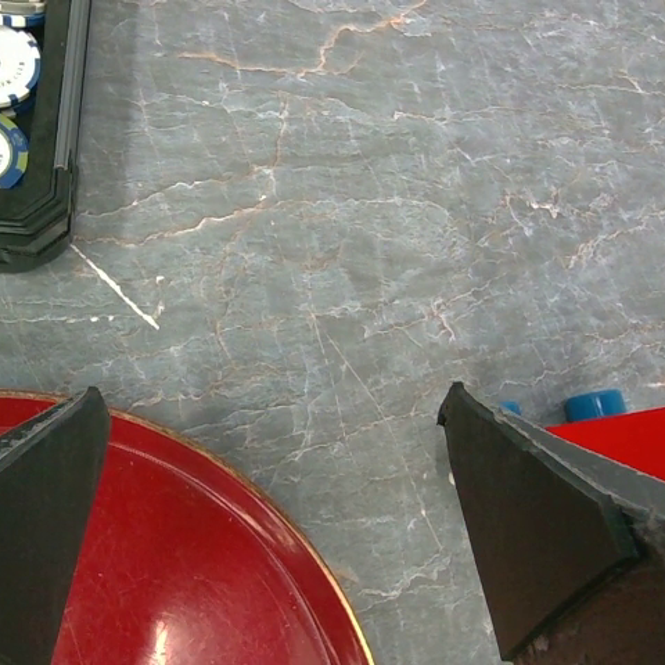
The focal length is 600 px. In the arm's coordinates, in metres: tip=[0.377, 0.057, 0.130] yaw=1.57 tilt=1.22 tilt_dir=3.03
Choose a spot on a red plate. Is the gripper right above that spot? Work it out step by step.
Red plate: at (204, 588)
Going straight down, the gripper lands at: (211, 449)
Gap right in the picture ≈ 0.003 m
Gap up in the picture ≈ -0.052 m
Picture right, in the arm's axes = (cos(yaw), sin(yaw)) = (cos(1.57), sin(1.57)) = (0.001, 1.000)
Picture up, in the arm's axes = (-sin(yaw), cos(yaw)) = (-1.000, 0.001)
Move = gap right × picture right + gap up × picture up = 0.003 × (0.001, 1.000) + (-0.052) × (-1.000, 0.001) = (0.052, 0.003) m
New position = tip + move = (0.377, 0.057) + (0.052, 0.003) = (0.429, 0.060) m
Distance to move = √(0.052² + 0.003²) = 0.052 m
Lined up (within 0.02 m)? 0.052 ≥ 0.02, so no
